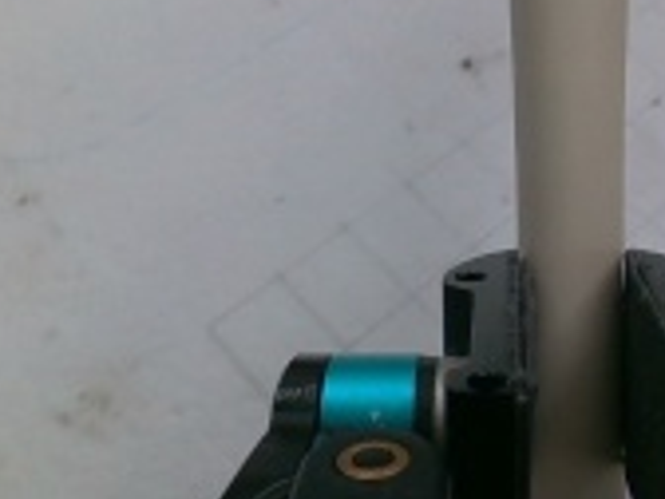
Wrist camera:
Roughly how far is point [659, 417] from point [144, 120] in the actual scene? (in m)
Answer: 0.173 metres
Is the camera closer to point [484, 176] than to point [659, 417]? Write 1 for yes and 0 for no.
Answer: 0
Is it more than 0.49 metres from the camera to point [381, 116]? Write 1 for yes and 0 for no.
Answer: 0
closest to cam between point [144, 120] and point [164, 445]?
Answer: point [164, 445]
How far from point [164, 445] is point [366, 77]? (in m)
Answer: 0.108 metres
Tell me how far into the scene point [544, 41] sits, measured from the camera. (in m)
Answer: 0.095 metres
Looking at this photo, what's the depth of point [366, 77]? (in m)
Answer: 0.232 metres
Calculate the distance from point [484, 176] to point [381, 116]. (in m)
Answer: 0.031 metres
